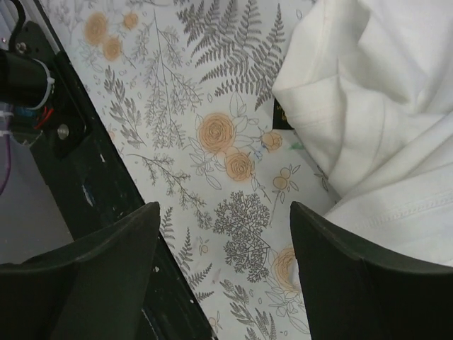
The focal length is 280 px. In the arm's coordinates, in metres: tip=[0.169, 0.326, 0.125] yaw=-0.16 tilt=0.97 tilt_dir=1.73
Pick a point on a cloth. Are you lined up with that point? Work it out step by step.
Cloth: at (373, 102)
Going straight down, the gripper lands at: (276, 197)
Gap right in the picture: about 0.076 m
Gap up in the picture: about 0.067 m
Picture right, in the arm's axes = (cos(yaw), sin(yaw)) = (cos(-0.16), sin(-0.16)) = (0.987, -0.159)
Picture up, in the arm's axes = (-sin(yaw), cos(yaw)) = (0.159, 0.987)
Move = gap right * picture right + gap up * picture up = 0.076 * (0.987, -0.159) + 0.067 * (0.159, 0.987) = (0.086, 0.054) m
Goal = tip + move = (0.169, 0.326) + (0.086, 0.054) = (0.255, 0.380) m
Length of the move = sqrt(0.086^2 + 0.054^2) = 0.102 m
Lined up (within 0.02 m)? 0.102 >= 0.02, so no
